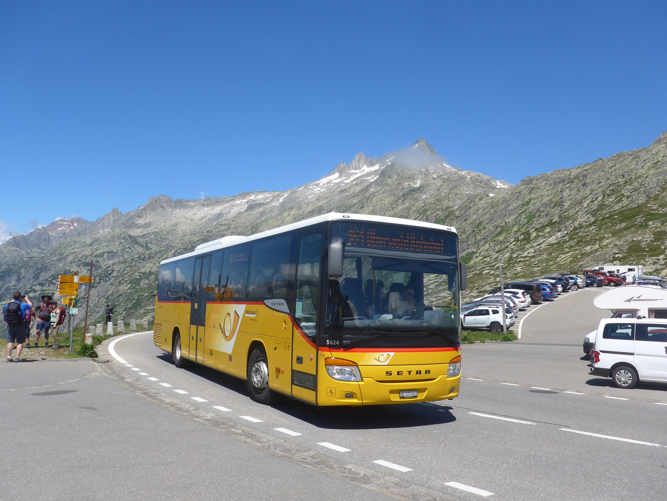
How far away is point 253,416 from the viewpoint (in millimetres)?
9289

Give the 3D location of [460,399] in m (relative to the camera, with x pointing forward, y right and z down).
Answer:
(11.47, 2.67, 3.14)

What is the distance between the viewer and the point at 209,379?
1415cm

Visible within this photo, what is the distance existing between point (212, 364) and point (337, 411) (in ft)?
14.6

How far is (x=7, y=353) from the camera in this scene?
17672mm

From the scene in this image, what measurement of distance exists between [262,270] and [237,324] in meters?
1.70

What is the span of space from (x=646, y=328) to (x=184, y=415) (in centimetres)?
1165

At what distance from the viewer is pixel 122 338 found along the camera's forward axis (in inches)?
1234

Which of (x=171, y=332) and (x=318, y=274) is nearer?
(x=318, y=274)

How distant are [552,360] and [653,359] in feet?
25.4

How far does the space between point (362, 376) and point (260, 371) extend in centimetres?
305

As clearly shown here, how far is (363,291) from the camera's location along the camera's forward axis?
27.9ft

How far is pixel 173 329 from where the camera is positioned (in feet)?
57.2

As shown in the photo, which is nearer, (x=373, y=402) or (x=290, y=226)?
(x=373, y=402)

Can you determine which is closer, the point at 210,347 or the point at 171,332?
the point at 210,347

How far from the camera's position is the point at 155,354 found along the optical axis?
834 inches

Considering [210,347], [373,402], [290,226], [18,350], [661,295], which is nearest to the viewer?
[373,402]

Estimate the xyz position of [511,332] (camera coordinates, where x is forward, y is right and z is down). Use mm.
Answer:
(33750, 11034, 5078)

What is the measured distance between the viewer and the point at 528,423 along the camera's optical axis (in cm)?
893

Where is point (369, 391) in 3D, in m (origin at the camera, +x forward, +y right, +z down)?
(8.27, 0.55, 2.13)

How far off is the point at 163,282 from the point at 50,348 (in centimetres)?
622

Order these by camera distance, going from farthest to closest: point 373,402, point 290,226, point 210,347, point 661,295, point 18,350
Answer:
point 661,295, point 18,350, point 210,347, point 290,226, point 373,402

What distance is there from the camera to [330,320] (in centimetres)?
834
